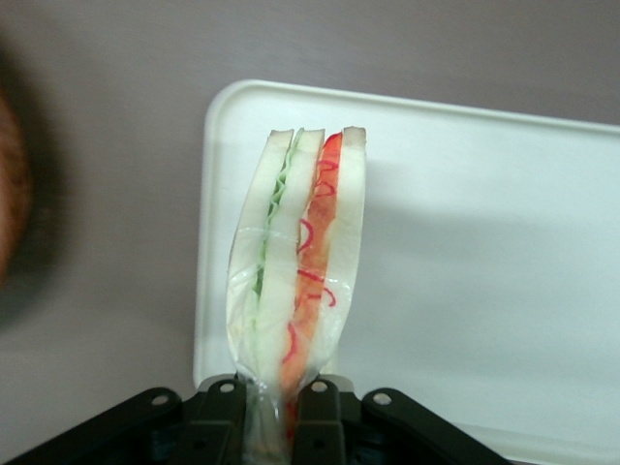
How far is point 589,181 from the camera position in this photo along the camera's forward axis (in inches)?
10.16

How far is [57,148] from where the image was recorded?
0.283 meters

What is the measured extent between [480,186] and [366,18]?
13.8 cm

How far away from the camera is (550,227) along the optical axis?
0.268m

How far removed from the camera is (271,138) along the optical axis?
0.186m

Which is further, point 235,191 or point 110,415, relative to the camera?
point 235,191

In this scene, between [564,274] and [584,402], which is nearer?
[564,274]

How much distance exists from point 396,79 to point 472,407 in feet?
0.868

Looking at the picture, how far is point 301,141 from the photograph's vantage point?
0.179 m

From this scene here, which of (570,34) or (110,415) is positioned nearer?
(110,415)

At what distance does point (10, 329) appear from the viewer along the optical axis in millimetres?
327

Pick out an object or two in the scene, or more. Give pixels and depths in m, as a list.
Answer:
- sandwich (298,261): 0.140 m

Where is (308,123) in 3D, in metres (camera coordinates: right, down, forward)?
(-0.003, -0.080, 0.264)

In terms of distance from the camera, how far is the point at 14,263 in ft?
1.009

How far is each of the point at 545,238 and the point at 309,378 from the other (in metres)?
0.229

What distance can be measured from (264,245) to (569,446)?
1.086 ft

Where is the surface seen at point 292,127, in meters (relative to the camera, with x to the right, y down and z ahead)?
(-0.015, -0.078, 0.265)

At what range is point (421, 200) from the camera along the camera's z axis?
0.271m
